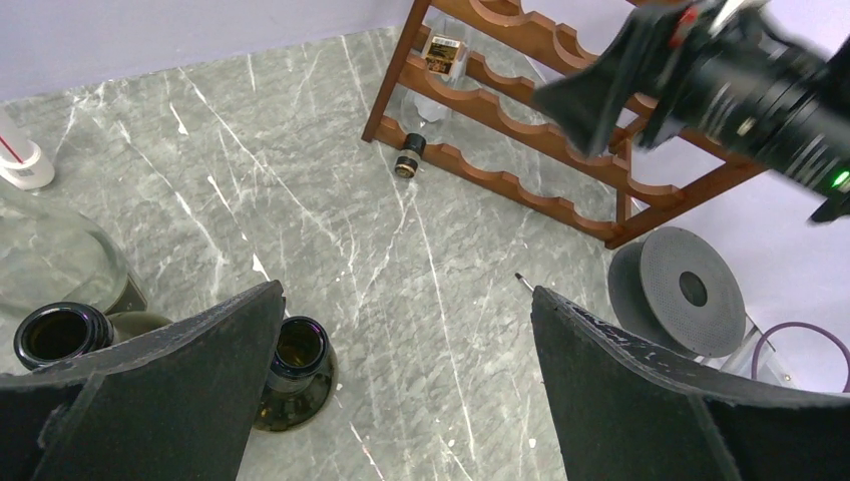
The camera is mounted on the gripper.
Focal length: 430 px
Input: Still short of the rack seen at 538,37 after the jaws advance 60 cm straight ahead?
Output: No.
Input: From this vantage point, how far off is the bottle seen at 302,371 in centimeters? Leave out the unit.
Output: 19.1
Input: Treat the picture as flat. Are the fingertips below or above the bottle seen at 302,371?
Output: Above.
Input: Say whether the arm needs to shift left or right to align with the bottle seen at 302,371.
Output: left
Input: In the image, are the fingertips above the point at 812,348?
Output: Yes.
